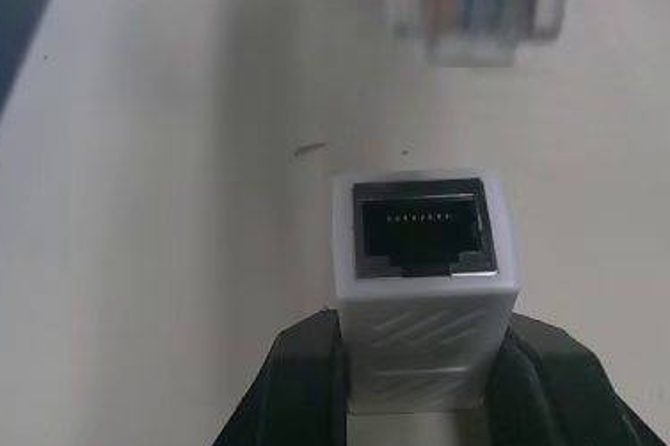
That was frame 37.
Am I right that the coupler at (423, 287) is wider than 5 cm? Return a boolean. false
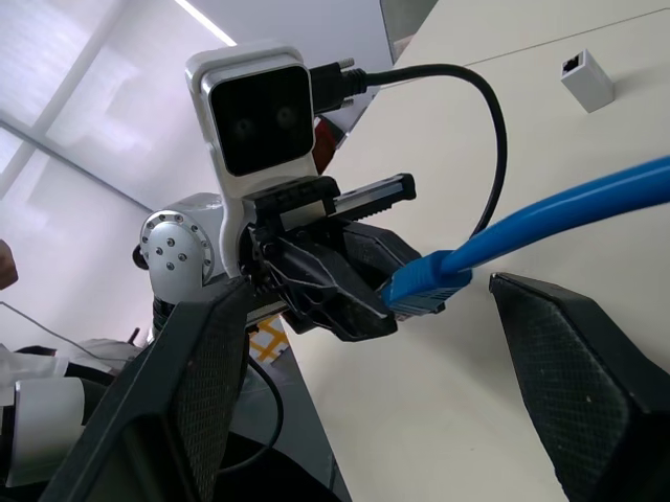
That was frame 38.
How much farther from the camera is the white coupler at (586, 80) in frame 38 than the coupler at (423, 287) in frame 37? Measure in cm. 17.8 cm
